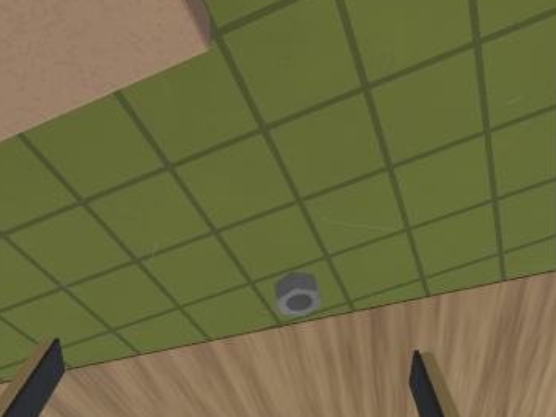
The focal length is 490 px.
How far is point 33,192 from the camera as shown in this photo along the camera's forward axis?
0.182 m

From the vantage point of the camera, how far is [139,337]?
24.9cm

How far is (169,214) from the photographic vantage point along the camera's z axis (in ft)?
0.645

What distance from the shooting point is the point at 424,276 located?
0.242 meters

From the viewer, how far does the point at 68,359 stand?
0.838 ft

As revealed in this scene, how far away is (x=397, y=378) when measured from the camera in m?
0.305

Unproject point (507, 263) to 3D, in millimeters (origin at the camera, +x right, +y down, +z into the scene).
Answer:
(112, 27, 242)

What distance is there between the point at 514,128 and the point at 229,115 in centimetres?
10.7

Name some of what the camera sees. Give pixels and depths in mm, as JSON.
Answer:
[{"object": "nut", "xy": [293, 287], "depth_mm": 221}]

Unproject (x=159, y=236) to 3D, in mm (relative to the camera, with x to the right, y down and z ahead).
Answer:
(-50, 12, 204)

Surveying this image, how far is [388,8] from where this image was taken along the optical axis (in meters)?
0.152

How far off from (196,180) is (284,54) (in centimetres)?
5.9

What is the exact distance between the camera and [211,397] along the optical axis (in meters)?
0.296
